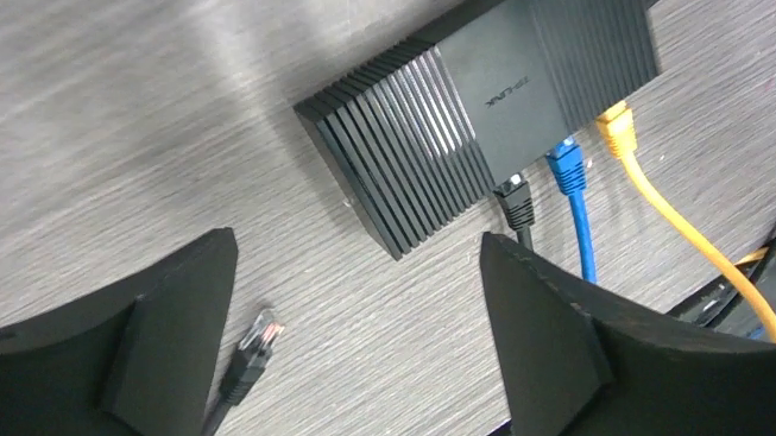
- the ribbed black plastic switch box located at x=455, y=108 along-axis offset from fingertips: 5.8 centimetres
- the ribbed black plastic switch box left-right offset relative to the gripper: 3.6 centimetres right
